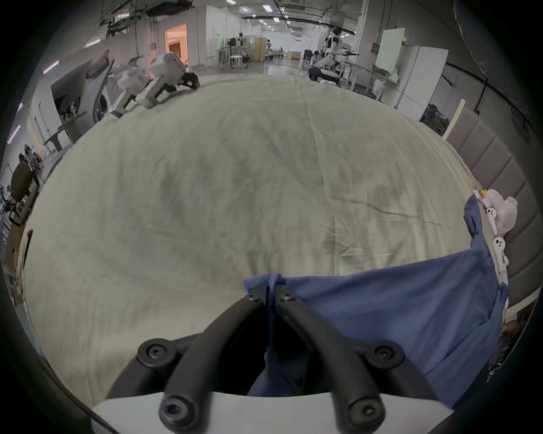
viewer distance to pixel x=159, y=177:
0.154m.
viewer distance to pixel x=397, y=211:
0.156m.
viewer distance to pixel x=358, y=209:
0.150m.
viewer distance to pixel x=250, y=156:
0.179m.
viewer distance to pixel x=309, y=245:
0.125m.
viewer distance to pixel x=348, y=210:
0.148m.
